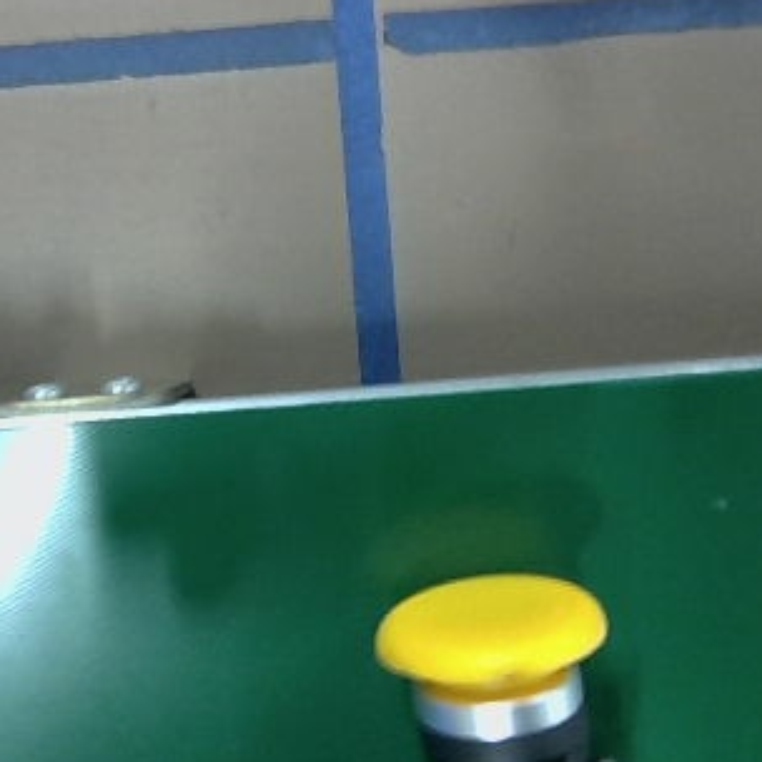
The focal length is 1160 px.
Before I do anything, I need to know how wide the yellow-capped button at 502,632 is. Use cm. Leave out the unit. 2.4
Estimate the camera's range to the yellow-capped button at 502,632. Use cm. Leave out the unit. 20.8
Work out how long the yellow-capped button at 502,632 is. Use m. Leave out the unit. 0.042
